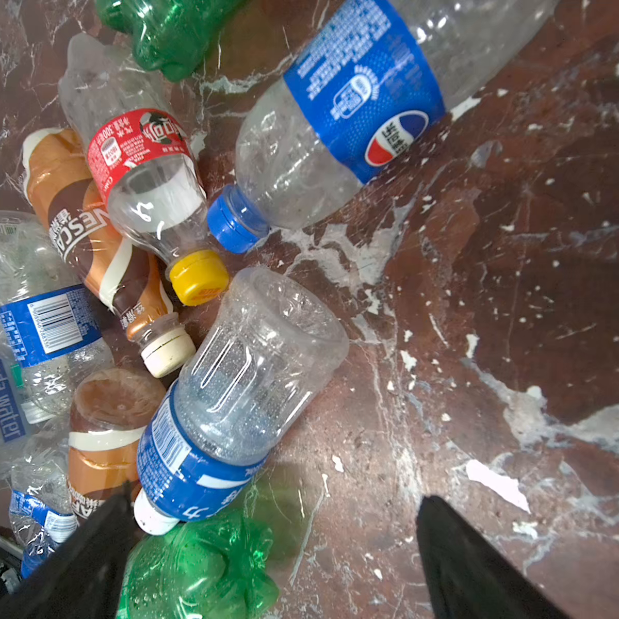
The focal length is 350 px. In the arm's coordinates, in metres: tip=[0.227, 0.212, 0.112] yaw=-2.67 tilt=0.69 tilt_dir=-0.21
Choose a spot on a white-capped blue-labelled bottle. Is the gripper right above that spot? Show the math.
White-capped blue-labelled bottle: at (270, 355)
Going straight down, the gripper lands at: (372, 406)
Offset right in the image ≈ -0.024 m
Offset up in the image ≈ 0.031 m
Image right, in the arm's axes = (cos(yaw), sin(yaw)) = (cos(-2.67), sin(-2.67)) = (-0.891, -0.454)
Image up, in the arm's axes = (-sin(yaw), cos(yaw)) = (0.454, -0.891)
Move = offset right × image right + offset up × image up = -0.024 × (-0.891, -0.454) + 0.031 × (0.454, -0.891) = (0.035, -0.017) m
New position = tip + move = (0.227, 0.212) + (0.035, -0.017) = (0.262, 0.195) m
Length of the move = √(0.035² + (-0.017)²) = 0.039 m
Lined up (within 0.02 m)? 0.039 ≥ 0.02, so no
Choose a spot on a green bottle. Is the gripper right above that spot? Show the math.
Green bottle: at (195, 572)
Going straight down, the gripper lands at: (372, 406)
Offset right in the image ≈ -0.069 m
Offset up in the image ≈ -0.075 m
Image right, in the arm's axes = (cos(yaw), sin(yaw)) = (cos(-2.67), sin(-2.67)) = (-0.891, -0.454)
Image up, in the arm's axes = (-sin(yaw), cos(yaw)) = (0.454, -0.891)
Move = offset right × image right + offset up × image up = -0.069 × (-0.891, -0.454) + (-0.075) × (0.454, -0.891) = (0.027, 0.098) m
New position = tip + move = (0.227, 0.212) + (0.027, 0.098) = (0.254, 0.310) m
Length of the move = √(0.027² + 0.098²) = 0.102 m
Lined up (within 0.02 m)? 0.102 ≥ 0.02, so no
